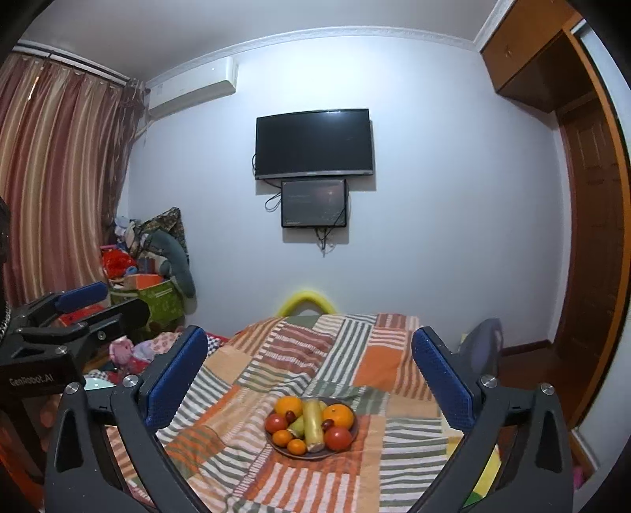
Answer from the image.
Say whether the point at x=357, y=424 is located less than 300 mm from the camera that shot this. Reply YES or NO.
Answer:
NO
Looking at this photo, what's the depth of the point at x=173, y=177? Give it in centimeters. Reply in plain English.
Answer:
The distance between the lens and the point at x=173, y=177 is 163.4 cm.
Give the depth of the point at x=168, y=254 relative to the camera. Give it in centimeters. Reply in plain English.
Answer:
The camera sees the point at x=168, y=254 at a depth of 153.7 cm.
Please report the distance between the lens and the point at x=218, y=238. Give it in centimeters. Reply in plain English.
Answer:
The point at x=218, y=238 is at a depth of 162.7 cm.
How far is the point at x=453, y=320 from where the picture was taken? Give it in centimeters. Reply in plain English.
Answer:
Measured from the camera, the point at x=453, y=320 is 141.2 cm away.
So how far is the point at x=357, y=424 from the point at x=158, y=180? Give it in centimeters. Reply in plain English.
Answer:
The segment joining the point at x=357, y=424 and the point at x=158, y=180 has a length of 208.8 cm.
